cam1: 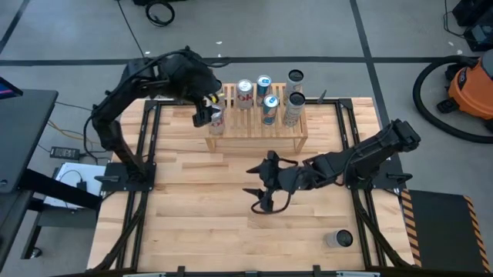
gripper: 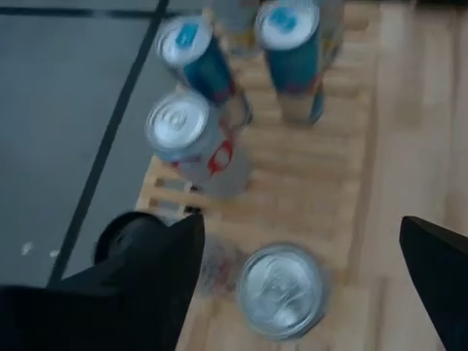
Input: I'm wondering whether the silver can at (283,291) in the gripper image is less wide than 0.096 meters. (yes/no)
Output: Yes.
